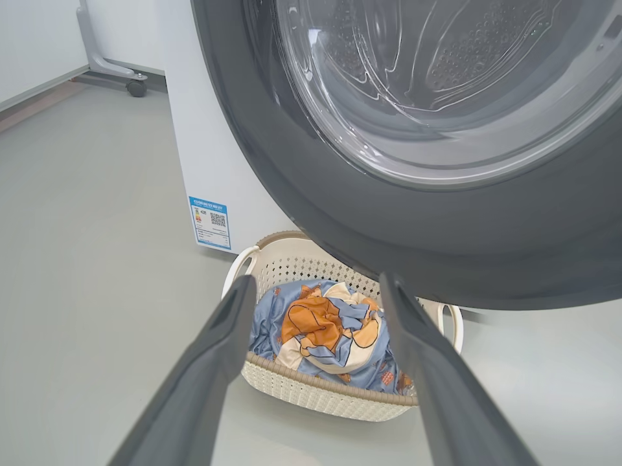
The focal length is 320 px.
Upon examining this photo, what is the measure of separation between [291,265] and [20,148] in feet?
2.086

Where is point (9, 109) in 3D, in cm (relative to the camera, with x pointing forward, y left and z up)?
(71.9, 70.4, 28.8)

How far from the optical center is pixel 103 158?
0.656 meters

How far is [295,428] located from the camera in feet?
1.255

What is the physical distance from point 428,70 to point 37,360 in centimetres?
55.9

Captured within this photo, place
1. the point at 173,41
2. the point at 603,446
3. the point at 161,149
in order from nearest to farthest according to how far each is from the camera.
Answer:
the point at 173,41 → the point at 603,446 → the point at 161,149

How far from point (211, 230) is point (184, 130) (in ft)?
0.540

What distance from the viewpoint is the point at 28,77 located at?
66.5 centimetres

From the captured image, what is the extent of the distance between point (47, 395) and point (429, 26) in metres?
0.571

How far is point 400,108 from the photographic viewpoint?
351 millimetres

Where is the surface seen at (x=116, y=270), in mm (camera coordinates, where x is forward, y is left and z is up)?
(485, 291, -57)

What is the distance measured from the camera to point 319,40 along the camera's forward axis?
31.7 centimetres

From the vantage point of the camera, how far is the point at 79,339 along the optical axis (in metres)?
0.408

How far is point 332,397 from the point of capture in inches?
12.33

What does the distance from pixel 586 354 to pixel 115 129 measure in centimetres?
103.8

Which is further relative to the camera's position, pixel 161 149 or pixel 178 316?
pixel 161 149

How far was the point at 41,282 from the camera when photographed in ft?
1.482

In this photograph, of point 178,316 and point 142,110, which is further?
point 142,110

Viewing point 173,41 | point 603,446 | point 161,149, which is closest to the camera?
point 173,41

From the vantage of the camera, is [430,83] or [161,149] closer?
[430,83]

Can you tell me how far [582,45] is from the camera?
26.9 centimetres

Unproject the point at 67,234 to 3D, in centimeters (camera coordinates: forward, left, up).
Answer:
(51.4, 39.1, -0.3)

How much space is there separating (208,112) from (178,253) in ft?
0.836
